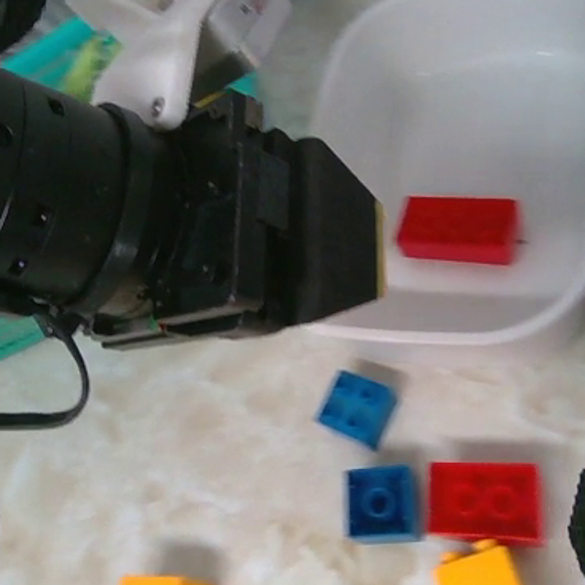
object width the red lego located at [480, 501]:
3.1 cm
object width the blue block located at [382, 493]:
3.4 cm
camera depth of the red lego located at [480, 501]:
27.4 cm
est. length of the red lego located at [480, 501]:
4.7 cm
